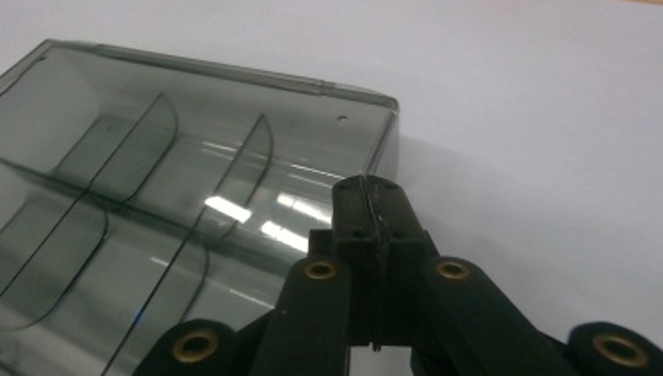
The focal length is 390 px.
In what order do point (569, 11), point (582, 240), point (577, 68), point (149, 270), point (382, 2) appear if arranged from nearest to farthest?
point (582, 240) < point (149, 270) < point (577, 68) < point (569, 11) < point (382, 2)

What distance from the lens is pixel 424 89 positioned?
0.20m

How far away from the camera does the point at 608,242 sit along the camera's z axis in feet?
0.48

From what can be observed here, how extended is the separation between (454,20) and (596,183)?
0.12 m

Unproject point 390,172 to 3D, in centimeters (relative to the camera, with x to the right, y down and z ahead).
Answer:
(2.7, -0.7, 17.4)

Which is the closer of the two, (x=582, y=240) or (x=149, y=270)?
(x=582, y=240)

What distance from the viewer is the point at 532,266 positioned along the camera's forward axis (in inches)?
5.72

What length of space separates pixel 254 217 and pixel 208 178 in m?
0.04

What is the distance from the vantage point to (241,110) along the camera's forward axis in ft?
0.68

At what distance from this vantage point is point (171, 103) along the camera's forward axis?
8.64 inches

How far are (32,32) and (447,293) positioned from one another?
364 mm

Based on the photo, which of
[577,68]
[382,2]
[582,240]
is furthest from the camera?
[382,2]

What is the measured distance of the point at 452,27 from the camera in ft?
0.73

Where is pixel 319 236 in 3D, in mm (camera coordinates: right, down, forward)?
(-3, 12, 93)

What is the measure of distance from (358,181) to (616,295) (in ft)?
0.33

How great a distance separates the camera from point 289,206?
175 mm

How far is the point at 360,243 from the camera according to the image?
0.262 ft

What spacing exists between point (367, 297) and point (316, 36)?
19.5 cm

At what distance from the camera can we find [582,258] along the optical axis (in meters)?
0.14

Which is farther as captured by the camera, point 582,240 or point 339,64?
point 339,64

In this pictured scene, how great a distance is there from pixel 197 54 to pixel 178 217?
11.8 centimetres

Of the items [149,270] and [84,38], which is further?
[84,38]

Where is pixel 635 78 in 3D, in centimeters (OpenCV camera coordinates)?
(14.5, -5.2, 18.4)
